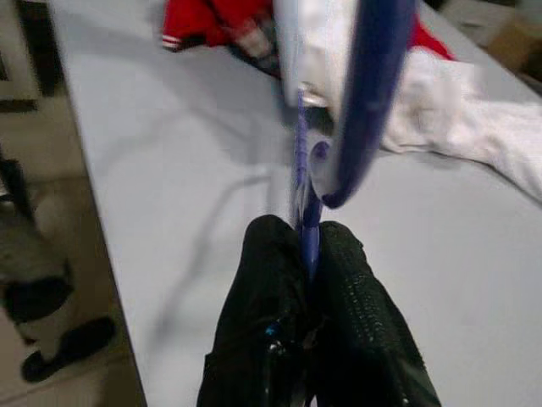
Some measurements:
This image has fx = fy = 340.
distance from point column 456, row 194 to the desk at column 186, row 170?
Roughly 23.3 cm
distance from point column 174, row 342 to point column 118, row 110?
Roughly 17.3 cm
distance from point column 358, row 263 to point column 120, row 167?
Roughly 19.3 cm
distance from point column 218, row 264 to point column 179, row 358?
Roughly 5.3 cm
